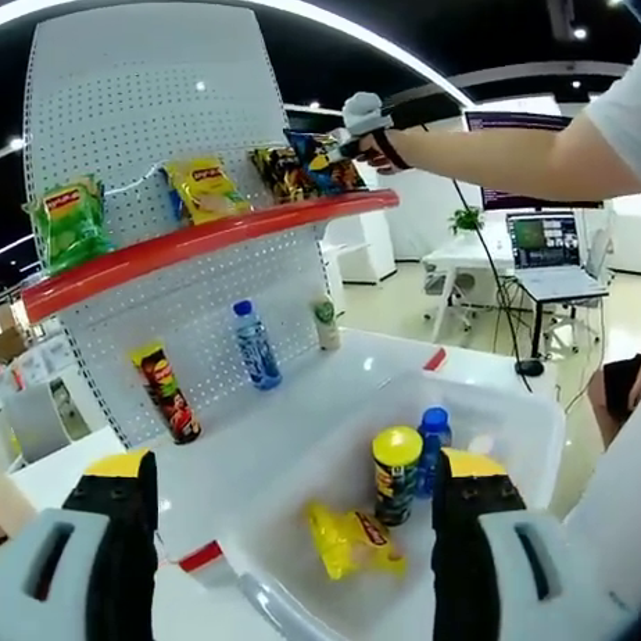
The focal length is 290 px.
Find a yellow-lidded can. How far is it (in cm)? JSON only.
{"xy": [398, 443], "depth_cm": 35.6}
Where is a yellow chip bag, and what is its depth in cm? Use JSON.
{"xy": [207, 196], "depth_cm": 48.0}
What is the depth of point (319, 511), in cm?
32.9
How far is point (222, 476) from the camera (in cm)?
43.3
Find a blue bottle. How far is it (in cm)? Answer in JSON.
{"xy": [260, 360], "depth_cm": 64.3}
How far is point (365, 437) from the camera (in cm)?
41.0
